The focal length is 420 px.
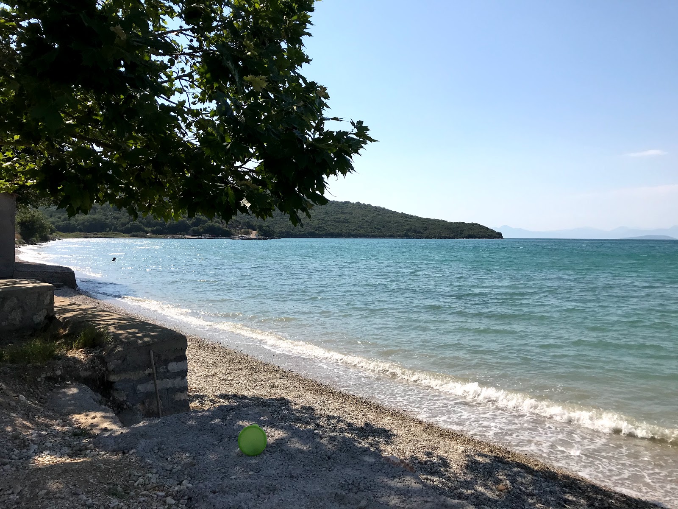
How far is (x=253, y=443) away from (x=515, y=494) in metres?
2.88

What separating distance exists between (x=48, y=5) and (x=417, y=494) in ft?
17.2

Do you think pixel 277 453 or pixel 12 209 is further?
pixel 12 209

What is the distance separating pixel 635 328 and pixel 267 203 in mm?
16402

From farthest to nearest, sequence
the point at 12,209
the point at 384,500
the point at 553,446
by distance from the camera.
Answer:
the point at 12,209 > the point at 553,446 > the point at 384,500

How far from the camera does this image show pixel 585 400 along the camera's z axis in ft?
28.2

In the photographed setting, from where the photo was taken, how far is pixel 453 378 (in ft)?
31.9

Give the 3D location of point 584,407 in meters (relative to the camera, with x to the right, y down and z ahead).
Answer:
(4.77, 2.96, 8.21)

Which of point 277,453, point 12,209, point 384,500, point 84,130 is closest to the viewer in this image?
point 384,500

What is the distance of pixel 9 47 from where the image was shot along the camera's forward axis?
4246mm

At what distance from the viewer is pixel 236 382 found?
827cm

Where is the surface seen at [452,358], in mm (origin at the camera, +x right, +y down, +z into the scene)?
(3033, 2772, 11320)

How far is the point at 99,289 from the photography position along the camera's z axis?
981 inches

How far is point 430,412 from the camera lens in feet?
25.6

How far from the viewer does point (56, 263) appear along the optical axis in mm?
38062

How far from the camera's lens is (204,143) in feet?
14.0

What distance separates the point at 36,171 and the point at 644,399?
36.2 feet

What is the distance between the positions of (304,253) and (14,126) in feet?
224

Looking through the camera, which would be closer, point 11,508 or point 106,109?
point 11,508

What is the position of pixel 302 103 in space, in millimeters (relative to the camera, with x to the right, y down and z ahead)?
(-370, -1543, 4320)

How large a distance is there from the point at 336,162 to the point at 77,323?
4776 mm

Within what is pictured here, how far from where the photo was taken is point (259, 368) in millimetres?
9703

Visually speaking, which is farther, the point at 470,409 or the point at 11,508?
the point at 470,409
